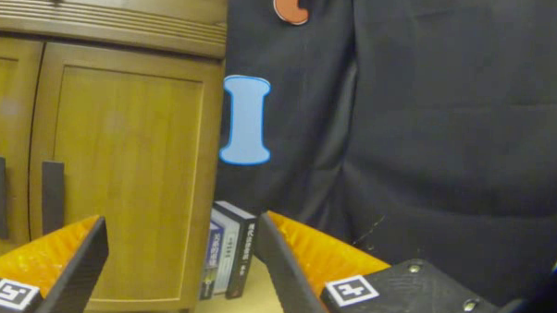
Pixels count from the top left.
The camera's distance to pixel (207,290) comes out to 64.3cm.
Of pixel (380,114) and pixel (54,258), the one nearer the lens is pixel (54,258).
The camera is separated from pixel (142,42) by 35.6cm.
Measured in 3D, the distance from pixel (297,190) to pixel (404,108) is 50.2cm.
